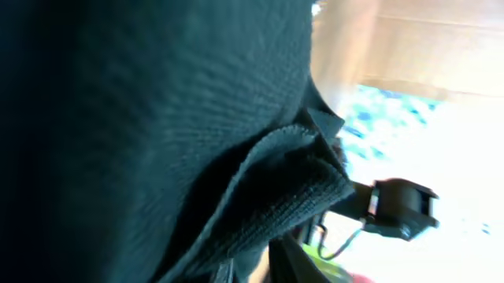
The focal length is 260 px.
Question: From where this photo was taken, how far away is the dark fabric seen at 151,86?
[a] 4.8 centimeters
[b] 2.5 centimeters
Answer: [a] 4.8 centimeters

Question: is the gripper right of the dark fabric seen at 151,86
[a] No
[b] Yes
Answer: [b] Yes

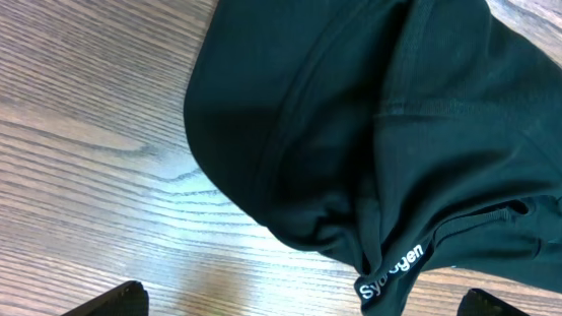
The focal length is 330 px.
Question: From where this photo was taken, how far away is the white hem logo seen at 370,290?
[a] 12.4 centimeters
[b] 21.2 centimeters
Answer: [b] 21.2 centimeters

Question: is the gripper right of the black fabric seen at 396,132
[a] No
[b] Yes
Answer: [a] No

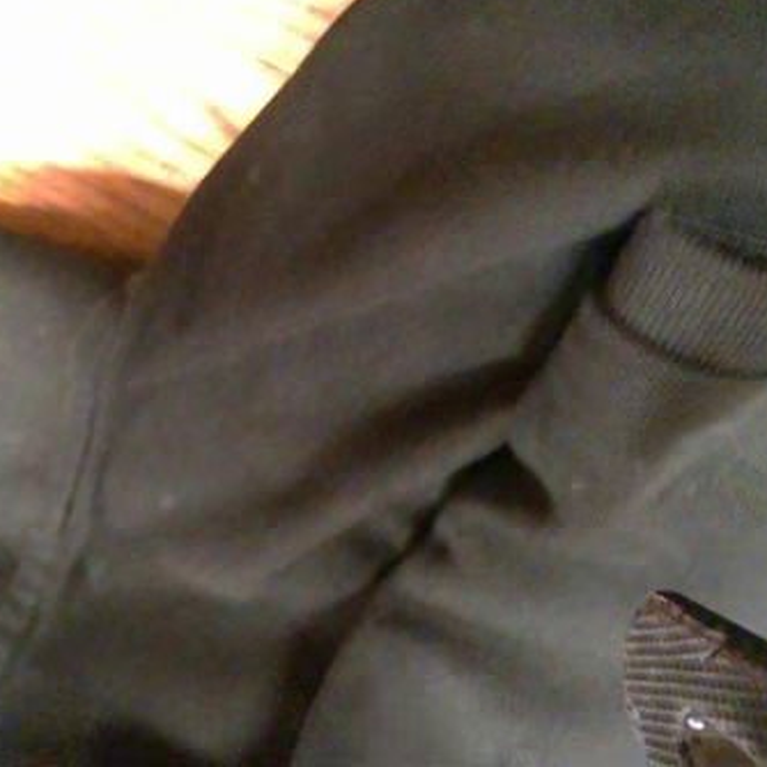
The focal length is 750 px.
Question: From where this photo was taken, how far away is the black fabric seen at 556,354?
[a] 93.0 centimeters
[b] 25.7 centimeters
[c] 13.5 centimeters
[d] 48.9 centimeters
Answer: [c] 13.5 centimeters

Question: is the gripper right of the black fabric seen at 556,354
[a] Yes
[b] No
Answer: [b] No

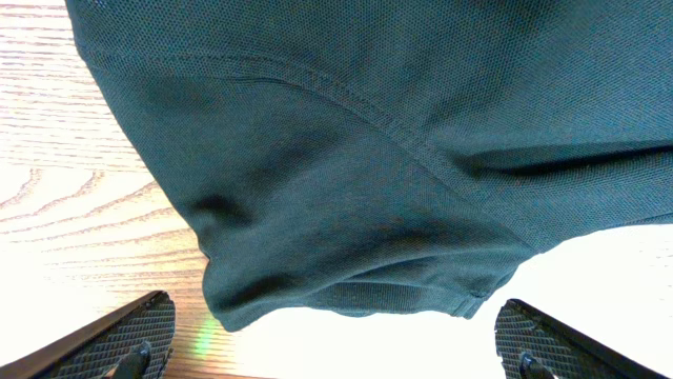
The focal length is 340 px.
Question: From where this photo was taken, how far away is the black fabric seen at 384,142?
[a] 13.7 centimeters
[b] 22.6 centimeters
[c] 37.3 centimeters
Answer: [a] 13.7 centimeters

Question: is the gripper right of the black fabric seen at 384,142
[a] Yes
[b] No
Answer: [b] No

